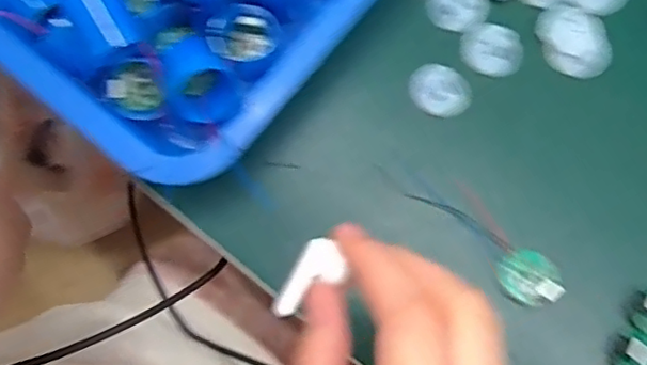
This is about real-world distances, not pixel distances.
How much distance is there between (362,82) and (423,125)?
43 mm

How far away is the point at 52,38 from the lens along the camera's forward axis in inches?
13.39

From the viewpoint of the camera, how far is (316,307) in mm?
218

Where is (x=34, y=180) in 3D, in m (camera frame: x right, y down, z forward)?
(-0.467, -0.002, 1.120)

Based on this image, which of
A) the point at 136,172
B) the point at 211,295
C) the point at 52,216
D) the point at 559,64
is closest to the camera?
the point at 136,172

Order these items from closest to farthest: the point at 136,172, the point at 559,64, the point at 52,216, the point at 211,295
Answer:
the point at 136,172, the point at 559,64, the point at 211,295, the point at 52,216

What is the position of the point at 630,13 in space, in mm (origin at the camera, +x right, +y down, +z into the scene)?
(164, -90, 355)

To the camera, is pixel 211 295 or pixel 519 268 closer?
pixel 519 268

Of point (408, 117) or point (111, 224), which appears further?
point (111, 224)

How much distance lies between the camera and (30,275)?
1.01 metres

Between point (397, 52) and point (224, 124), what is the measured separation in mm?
115

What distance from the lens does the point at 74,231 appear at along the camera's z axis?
3.328ft

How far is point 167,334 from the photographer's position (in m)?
0.52

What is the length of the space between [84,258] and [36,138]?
19.6 centimetres

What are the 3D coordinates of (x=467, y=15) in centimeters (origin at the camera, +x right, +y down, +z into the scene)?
(7.8, -9.0, 36.3)

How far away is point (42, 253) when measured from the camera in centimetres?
103.6

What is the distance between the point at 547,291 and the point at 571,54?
4.93 inches

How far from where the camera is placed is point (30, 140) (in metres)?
1.05

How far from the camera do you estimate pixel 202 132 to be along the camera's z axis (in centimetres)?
32.7

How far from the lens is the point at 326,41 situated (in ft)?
1.08

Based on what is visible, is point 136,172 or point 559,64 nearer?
point 136,172

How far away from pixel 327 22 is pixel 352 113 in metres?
0.07

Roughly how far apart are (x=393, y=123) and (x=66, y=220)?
0.73m
